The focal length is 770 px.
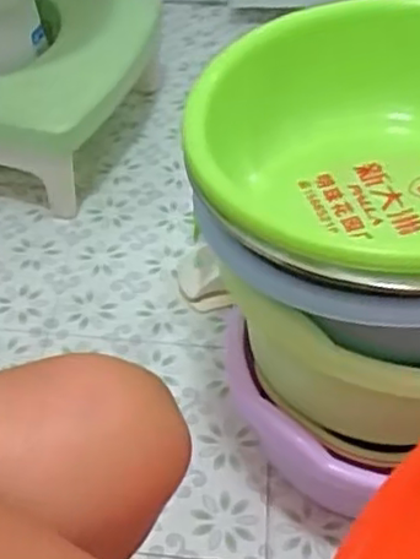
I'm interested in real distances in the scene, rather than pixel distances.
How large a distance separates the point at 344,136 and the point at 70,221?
1.756 ft

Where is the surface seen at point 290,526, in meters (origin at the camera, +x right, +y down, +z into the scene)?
(0.091, 0.278, 0.857)

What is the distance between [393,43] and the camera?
761mm

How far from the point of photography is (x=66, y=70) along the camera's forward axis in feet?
3.943

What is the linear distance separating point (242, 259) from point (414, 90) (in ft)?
0.914

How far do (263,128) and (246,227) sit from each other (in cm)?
22.1

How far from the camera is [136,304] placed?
3.568 feet

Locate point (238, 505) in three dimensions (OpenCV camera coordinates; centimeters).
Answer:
(3.4, 26.0, 87.4)

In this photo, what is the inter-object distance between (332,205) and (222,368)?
354 millimetres

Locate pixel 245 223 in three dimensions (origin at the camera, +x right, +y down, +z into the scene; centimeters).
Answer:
(2.6, -4.2, 60.1)

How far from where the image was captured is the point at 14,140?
1.111 m

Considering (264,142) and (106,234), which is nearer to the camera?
(264,142)

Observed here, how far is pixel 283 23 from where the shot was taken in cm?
76.5

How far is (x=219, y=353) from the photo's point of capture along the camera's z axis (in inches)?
40.85

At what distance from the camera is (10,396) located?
0.426 m

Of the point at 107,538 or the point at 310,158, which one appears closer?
the point at 107,538

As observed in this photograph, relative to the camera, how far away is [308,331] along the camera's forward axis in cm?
64.2

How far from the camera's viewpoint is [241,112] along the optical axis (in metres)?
0.766

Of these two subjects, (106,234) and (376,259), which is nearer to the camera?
(376,259)

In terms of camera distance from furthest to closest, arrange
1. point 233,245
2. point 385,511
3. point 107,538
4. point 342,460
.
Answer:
point 342,460
point 233,245
point 385,511
point 107,538

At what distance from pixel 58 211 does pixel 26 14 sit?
29.8 cm

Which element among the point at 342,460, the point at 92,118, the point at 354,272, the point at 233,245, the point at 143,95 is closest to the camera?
the point at 354,272

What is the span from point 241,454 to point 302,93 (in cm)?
42.0
